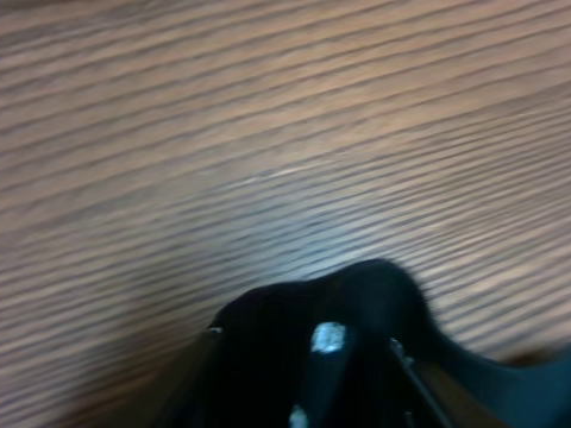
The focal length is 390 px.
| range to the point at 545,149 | 13.9 cm |
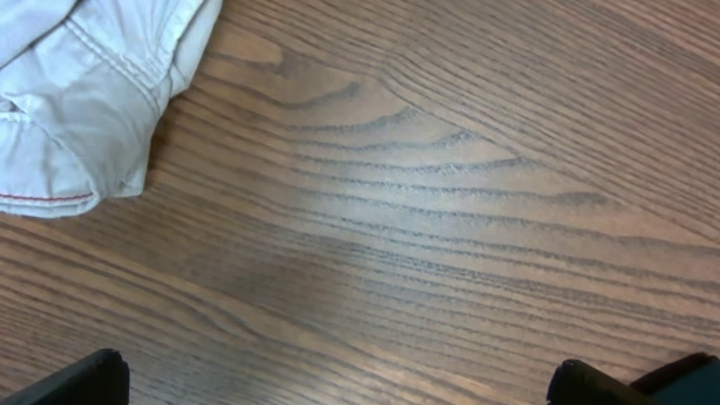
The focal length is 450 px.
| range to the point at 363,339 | 22.7 cm |
